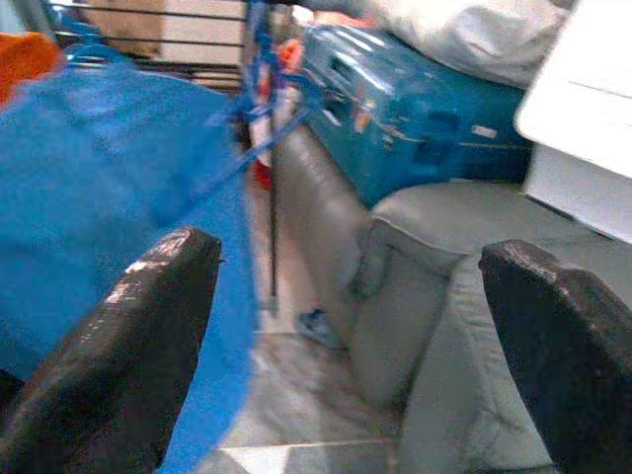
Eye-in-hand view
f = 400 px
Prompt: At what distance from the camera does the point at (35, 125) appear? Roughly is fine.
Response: 33 cm

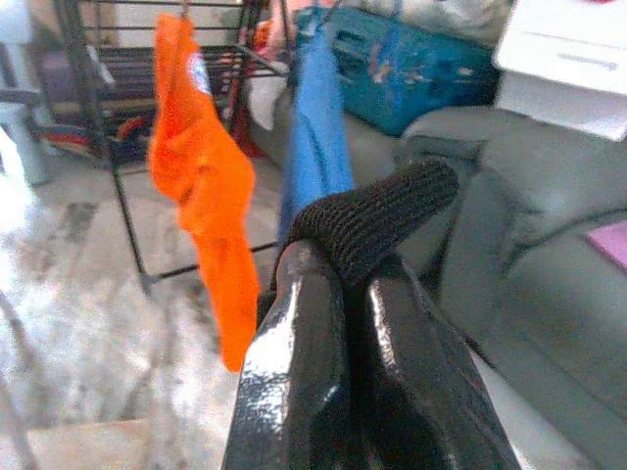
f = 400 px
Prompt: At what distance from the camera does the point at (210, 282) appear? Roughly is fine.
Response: 55 cm

